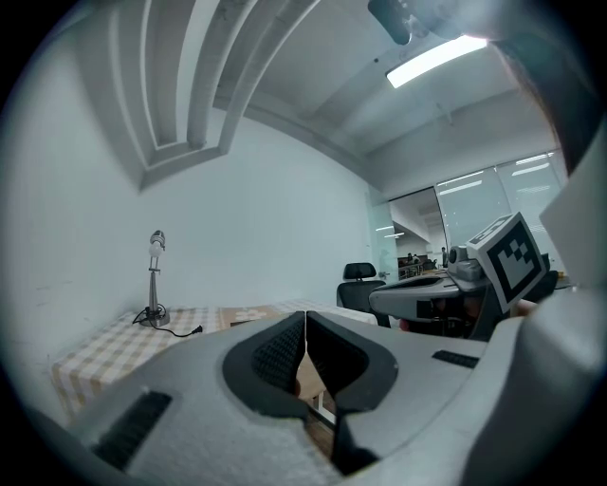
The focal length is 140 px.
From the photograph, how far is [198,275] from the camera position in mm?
738

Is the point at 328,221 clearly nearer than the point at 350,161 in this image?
Yes

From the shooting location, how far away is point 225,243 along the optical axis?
2.832ft

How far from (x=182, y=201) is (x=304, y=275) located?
1057 millimetres

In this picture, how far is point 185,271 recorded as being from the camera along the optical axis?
0.69m

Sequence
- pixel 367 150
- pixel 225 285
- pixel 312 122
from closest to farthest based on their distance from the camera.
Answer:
pixel 225 285 → pixel 312 122 → pixel 367 150

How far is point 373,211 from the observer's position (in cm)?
213.2

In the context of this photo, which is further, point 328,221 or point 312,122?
point 312,122

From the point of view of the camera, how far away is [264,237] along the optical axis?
1029mm

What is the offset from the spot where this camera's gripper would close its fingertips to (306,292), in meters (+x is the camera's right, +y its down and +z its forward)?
(0.021, 0.378, 1.066)

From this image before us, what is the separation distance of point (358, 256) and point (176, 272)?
1.76m

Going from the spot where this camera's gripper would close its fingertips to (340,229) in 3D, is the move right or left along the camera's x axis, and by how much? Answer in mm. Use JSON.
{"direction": "right", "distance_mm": 403}

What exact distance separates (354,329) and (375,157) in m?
3.48

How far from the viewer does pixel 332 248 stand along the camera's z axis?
4.739 feet

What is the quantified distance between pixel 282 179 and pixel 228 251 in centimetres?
76.5

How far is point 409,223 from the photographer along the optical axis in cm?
379.5

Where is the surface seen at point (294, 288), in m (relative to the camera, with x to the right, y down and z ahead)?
(-0.072, 0.369, 1.114)

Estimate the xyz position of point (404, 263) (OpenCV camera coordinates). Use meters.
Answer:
(3.442, 0.718, 4.237)

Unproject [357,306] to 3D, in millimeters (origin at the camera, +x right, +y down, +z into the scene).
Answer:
(548, 652, 1334)

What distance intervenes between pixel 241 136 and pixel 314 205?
934mm

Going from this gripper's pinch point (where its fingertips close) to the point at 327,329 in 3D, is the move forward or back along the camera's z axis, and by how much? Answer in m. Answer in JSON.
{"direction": "back", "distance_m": 0.033}

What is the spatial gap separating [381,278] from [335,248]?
1.03m

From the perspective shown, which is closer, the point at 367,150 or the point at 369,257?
the point at 369,257

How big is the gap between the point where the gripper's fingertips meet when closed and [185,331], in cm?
66.2

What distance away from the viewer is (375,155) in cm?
257.8

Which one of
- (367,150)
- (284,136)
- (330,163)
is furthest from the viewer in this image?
(367,150)

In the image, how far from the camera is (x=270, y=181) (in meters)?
1.13
